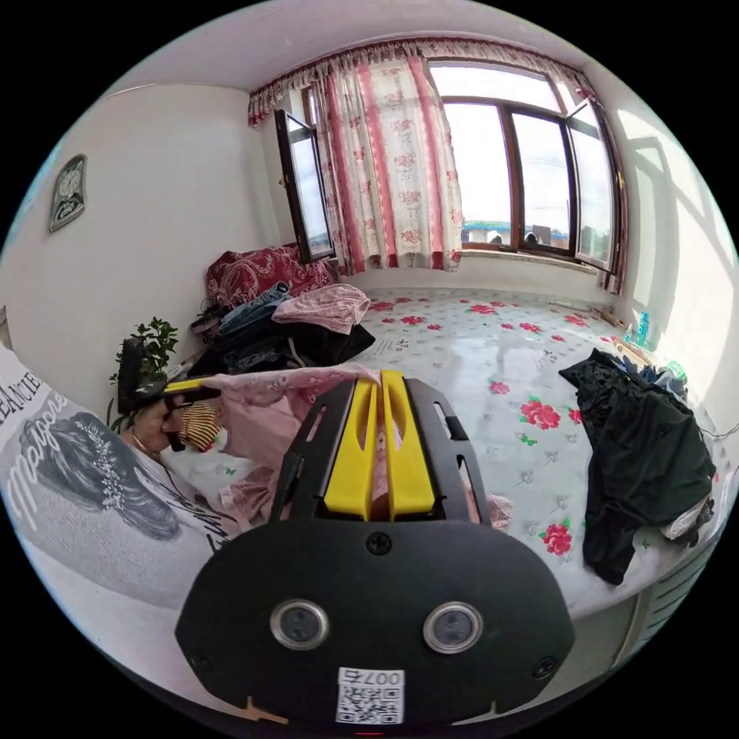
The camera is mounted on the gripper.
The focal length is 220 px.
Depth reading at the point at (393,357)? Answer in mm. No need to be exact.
about 915 millimeters
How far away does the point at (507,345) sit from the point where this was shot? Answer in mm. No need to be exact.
about 887 millimeters
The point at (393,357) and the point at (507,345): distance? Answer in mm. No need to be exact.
about 551 millimeters
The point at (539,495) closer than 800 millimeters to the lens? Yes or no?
yes
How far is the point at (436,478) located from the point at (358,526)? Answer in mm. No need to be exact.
about 30 millimeters
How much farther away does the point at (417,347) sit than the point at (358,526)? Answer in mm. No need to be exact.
about 916 millimeters
